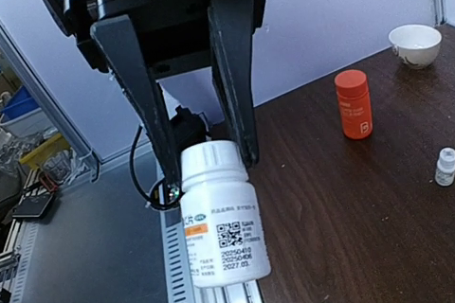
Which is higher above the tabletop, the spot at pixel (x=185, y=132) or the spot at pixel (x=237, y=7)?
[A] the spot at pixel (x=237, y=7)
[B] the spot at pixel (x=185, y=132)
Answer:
A
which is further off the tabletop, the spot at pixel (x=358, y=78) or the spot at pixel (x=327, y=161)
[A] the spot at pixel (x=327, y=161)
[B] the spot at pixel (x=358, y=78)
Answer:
B
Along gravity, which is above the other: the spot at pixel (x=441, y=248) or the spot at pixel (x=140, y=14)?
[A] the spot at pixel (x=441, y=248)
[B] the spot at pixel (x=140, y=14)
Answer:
B
